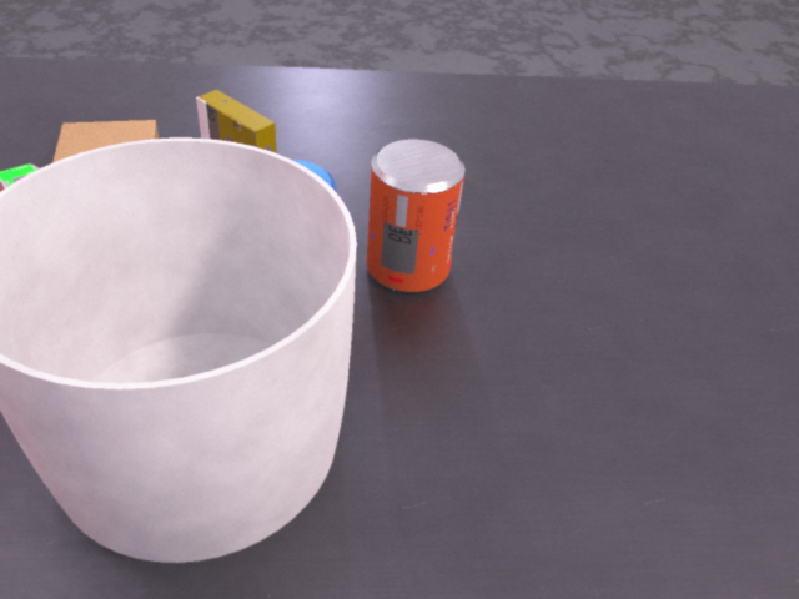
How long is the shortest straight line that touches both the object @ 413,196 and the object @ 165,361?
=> Roughly 10 centimetres.
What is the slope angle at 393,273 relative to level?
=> Roughly 90 deg.
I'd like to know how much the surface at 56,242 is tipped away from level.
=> Roughly 89 deg.
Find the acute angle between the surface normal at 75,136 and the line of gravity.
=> Roughly 0 deg.
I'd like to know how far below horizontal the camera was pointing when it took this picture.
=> Roughly 43 deg.
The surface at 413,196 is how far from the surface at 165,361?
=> Roughly 22 centimetres.
